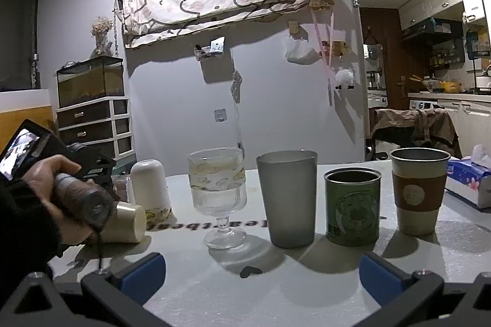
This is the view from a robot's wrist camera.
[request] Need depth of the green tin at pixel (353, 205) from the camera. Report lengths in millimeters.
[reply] 340 millimeters
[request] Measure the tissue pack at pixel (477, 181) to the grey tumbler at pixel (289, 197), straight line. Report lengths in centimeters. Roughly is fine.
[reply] 30 centimeters
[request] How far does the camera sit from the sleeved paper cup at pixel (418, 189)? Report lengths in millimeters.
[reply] 330 millimeters
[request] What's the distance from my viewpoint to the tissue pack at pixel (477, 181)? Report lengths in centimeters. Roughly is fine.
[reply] 38 centimeters
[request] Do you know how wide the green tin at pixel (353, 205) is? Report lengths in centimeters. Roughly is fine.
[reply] 7 centimeters
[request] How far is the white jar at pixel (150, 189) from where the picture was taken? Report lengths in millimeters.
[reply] 477 millimeters
